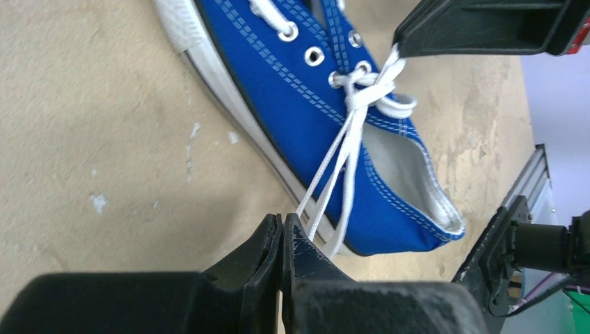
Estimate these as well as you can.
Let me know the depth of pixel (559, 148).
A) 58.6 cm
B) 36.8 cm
A
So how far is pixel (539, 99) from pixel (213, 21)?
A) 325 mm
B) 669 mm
B
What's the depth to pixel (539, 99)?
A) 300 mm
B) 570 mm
B
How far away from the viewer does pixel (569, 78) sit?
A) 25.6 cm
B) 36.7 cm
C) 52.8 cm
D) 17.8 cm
C
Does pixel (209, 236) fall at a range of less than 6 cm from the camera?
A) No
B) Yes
A
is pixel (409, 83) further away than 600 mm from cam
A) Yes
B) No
B
